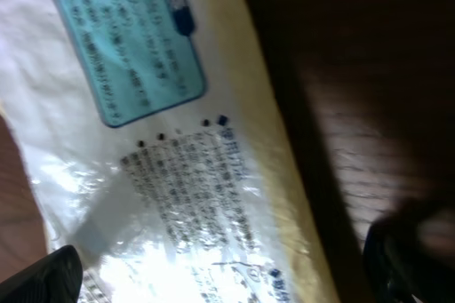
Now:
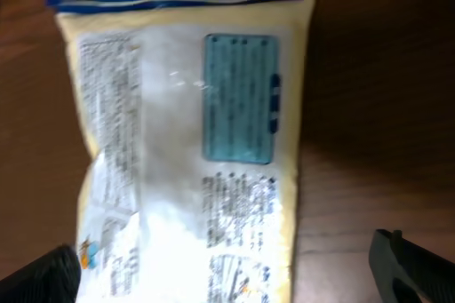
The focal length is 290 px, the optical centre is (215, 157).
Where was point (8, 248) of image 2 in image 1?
[5, 170]
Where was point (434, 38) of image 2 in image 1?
out of view
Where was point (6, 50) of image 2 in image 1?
out of view
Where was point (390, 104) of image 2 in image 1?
out of view
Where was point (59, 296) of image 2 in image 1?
on the gripper
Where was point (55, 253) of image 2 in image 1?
on the gripper
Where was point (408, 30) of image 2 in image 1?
out of view
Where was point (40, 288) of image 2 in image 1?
on the gripper
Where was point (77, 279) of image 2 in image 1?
on the gripper
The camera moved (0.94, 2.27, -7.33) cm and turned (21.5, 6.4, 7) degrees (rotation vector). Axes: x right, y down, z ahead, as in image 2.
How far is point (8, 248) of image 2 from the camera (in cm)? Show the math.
Same point in image 1: (5, 170)
Lens distortion: small
Without the rotation = (5, 170) rotated by (-21.5, -6.4, -7) degrees = (-68, 330)
Shift in y = 330 − 248 = 82 px
Pixels from centre = 330 − 157 = 173 px
Depth = (focal length × move down − pixels from centre × move ahead) / shift = (290 × 2.27 − 173 × (-7.33)) / 82 = (658.3 − (-1268.09)) / 82 = 1926.39 / 82 = 23.5 cm
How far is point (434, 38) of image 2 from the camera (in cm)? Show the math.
Same point in image 1: out of view, so can't triangulate
Depth by eye ≈ 12.5 cm
